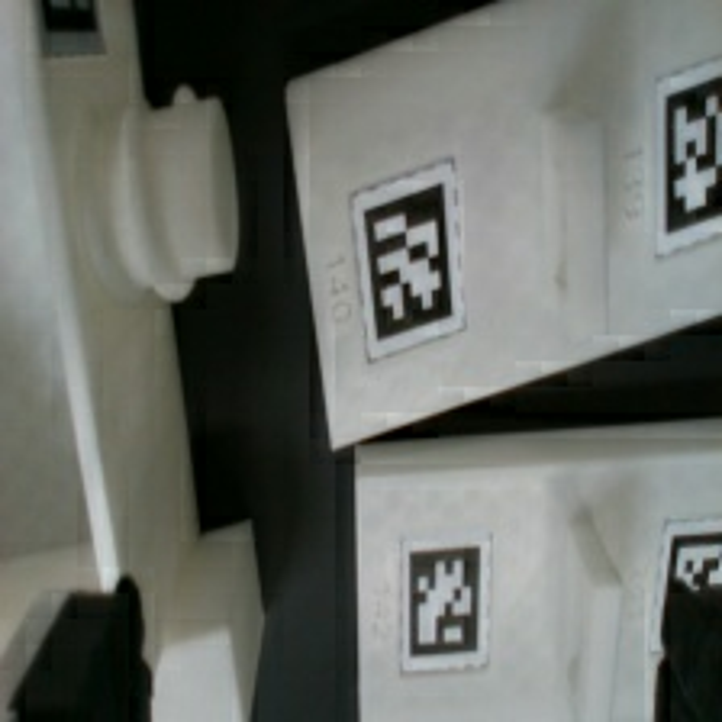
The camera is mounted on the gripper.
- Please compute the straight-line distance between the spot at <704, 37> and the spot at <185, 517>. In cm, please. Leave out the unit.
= 14.8
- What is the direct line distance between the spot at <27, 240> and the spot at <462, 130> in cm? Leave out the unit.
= 11.3
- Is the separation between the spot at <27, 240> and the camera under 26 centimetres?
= yes
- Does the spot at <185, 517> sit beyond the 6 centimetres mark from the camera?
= yes
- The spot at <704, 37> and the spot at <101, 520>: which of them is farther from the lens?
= spot at <704, 37>
